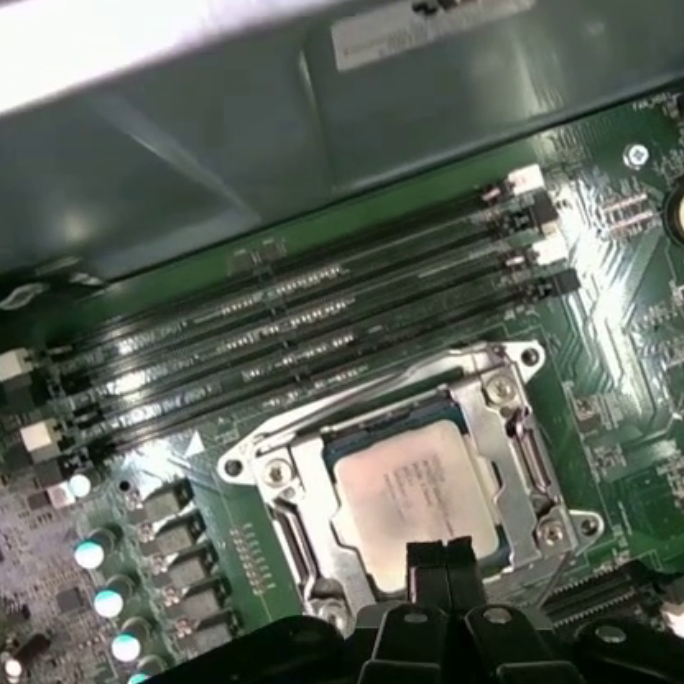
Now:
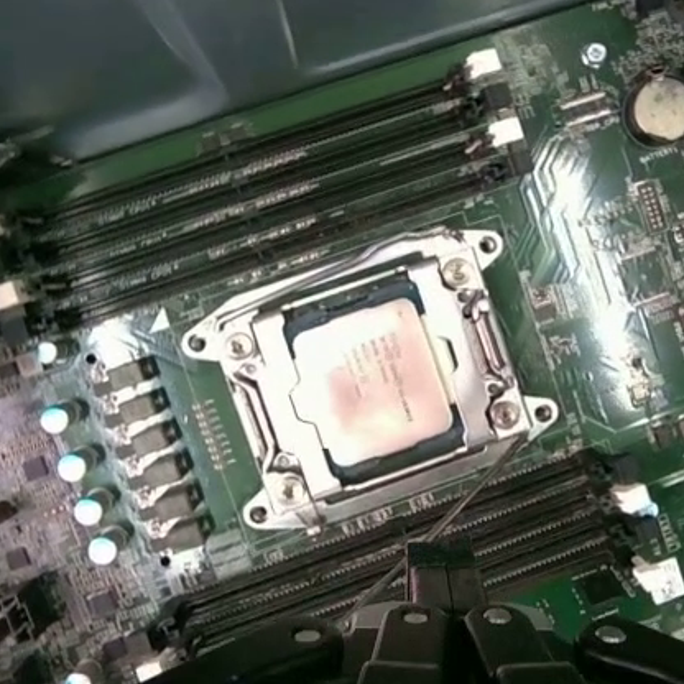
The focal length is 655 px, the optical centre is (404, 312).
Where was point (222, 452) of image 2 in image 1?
[261, 577]
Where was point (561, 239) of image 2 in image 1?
[605, 347]
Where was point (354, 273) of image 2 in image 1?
[394, 392]
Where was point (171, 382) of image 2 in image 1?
[208, 507]
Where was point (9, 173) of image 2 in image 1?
[35, 301]
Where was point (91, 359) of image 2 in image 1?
[124, 486]
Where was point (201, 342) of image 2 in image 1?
[237, 466]
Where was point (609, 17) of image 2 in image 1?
[650, 116]
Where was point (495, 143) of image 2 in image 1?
[539, 261]
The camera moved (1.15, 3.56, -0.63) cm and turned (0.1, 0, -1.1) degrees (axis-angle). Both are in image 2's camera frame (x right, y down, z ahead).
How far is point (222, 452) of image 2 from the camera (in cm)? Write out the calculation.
In image 1: (261, 577)
Lens distortion: small
With the camera's turn undone = (261, 577) rotated by (-0.1, 0, 1.1) degrees = (256, 576)
Disparity in y = 576 - 452 = 124 px
Pixels from centre = 576 - 312 = 264 px
Depth = (focal length * move down - pixels from centre * move ahead) / disparity = (655 * 3.56 - 264 * (-0.63)) / 124 = (2331.8 - (-166.32)) / 124 = 2498.12 / 124 = 20.1 cm
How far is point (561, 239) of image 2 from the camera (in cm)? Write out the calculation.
In image 1: (605, 347)
Lens distortion: small
With the camera's turn undone = (605, 347) rotated by (-0.1, 0, 1.1) degrees = (604, 352)
Disparity in y = 352 - 239 = 113 px
Pixels from centre = 352 - 312 = 40 px
Depth = (focal length * move down - pixels from centre * move ahead) / disparity = (655 * 3.56 - 40 * (-0.63)) / 113 = (2331.8 - (-25.2)) / 113 = 2357 / 113 = 20.9 cm
